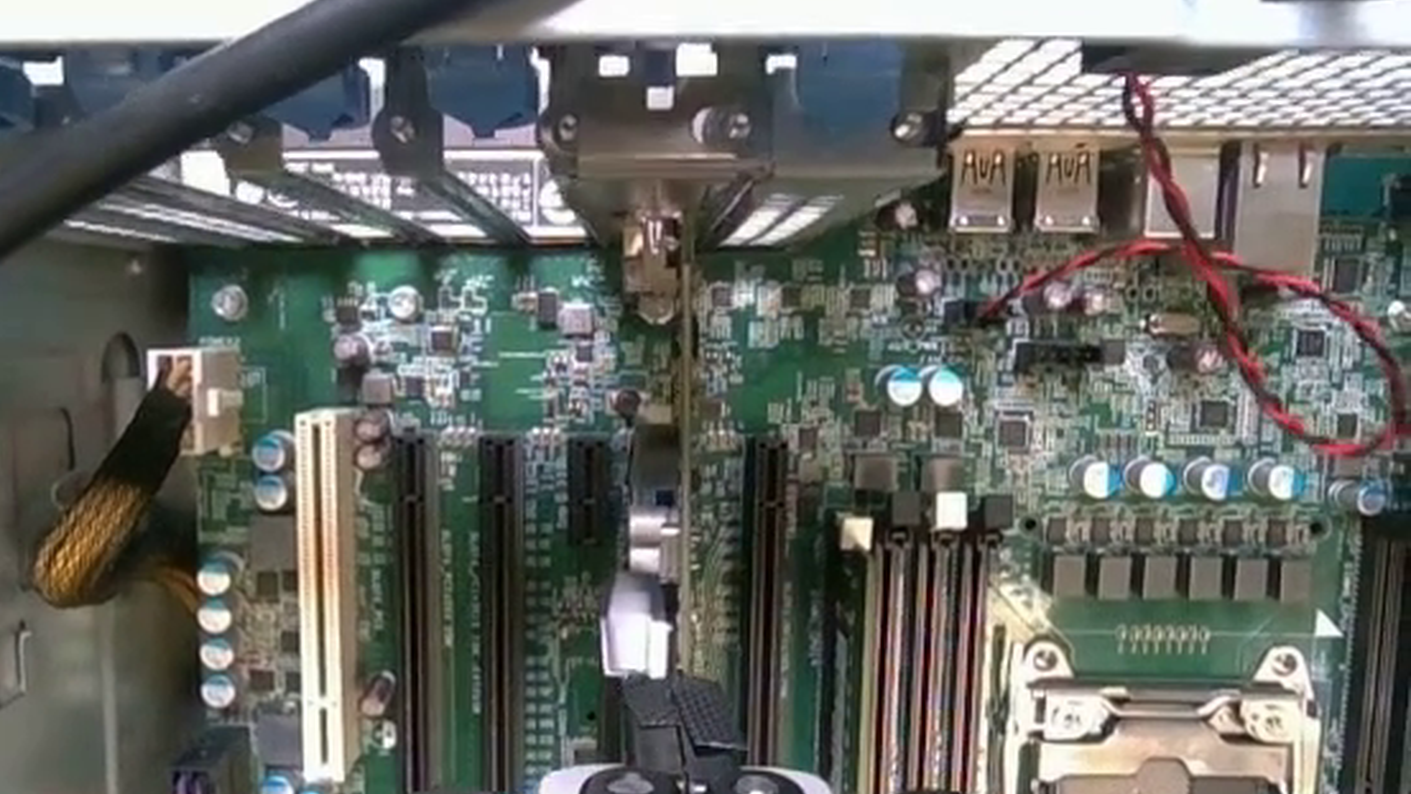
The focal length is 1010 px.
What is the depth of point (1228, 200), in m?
0.197
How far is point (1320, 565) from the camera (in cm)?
23.1
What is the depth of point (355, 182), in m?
0.142
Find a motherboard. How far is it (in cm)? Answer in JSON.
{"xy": [1011, 557], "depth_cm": 23.3}
